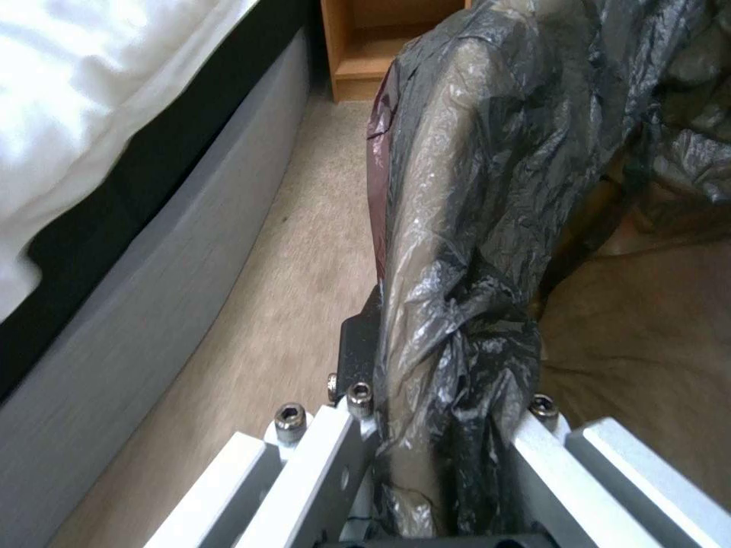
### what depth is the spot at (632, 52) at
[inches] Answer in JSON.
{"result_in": 5.2}

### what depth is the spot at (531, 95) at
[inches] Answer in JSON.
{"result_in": 4.6}

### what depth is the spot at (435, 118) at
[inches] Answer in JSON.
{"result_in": 4.4}

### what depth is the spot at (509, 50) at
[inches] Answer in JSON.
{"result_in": 4.5}

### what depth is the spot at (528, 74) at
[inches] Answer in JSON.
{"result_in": 4.5}

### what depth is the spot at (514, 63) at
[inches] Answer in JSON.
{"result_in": 4.5}

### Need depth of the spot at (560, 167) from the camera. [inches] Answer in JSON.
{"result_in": 4.8}

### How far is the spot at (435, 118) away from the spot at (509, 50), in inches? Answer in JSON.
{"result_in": 1.1}

